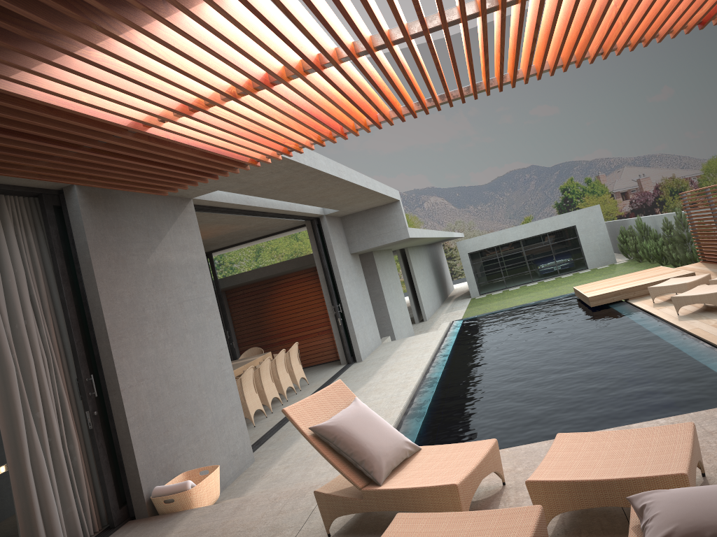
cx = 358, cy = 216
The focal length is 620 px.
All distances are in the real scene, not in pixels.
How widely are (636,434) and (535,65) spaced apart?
308 cm

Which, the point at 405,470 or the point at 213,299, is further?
the point at 213,299

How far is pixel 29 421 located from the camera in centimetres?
480

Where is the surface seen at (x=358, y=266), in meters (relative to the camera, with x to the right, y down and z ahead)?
(0.01, 1.25, 15.40)

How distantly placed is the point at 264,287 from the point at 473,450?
15.1 metres

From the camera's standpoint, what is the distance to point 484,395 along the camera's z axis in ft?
25.2

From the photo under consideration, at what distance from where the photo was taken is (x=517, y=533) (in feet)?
8.88

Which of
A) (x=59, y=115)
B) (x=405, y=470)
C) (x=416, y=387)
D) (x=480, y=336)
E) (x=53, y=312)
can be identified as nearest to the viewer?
(x=59, y=115)

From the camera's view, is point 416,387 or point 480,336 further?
point 480,336

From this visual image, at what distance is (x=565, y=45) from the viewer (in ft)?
16.2

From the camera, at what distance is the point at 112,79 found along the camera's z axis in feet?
10.2

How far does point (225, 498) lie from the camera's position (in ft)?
20.4

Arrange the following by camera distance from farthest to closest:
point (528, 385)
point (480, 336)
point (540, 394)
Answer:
point (480, 336) → point (528, 385) → point (540, 394)

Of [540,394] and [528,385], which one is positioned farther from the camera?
[528,385]

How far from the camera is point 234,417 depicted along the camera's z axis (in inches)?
284

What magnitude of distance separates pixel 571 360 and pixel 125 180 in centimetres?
615

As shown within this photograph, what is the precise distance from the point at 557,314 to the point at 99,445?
981 centimetres

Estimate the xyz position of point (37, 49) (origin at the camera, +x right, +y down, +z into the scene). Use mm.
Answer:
(-1353, -703, 2608)

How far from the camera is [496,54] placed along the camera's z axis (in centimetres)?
467

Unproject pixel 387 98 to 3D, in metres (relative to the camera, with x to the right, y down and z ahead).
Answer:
(0.22, -0.90, 4.71)

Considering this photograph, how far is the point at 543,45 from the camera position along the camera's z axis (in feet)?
14.8

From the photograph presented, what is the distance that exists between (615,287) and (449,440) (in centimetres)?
768

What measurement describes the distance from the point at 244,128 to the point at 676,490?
3392 mm
